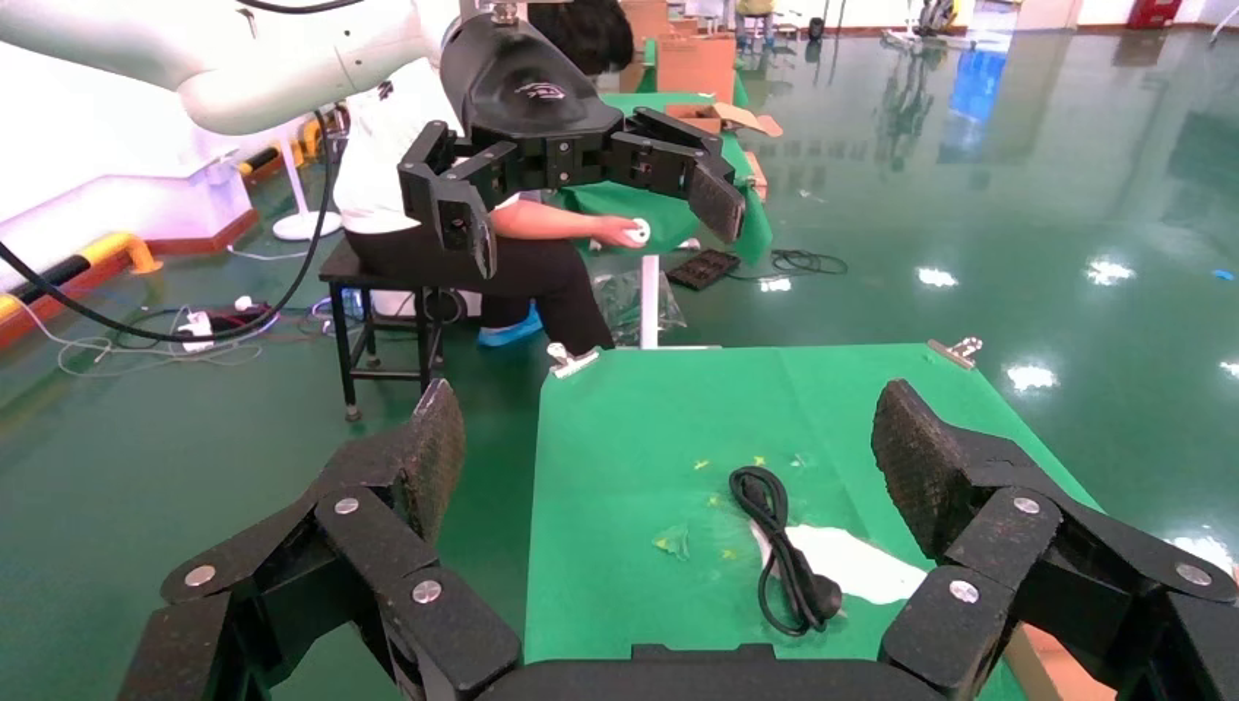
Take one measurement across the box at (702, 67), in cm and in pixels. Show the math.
Real size ≈ 27.4 cm
Endpoints: (658, 67), (734, 67)
Size in pixels = 734 - 658 = 76 px
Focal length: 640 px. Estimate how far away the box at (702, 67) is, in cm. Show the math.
Distance = focal length * real size / size in pixels = 640 * 27.4 / 76 = 230.7 cm
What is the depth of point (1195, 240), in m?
2.705
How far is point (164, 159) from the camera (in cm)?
259.3
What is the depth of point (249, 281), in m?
2.565
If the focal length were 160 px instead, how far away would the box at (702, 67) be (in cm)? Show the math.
Distance = focal length * real size / size in pixels = 160 * 27.4 / 76 = 57.7 cm
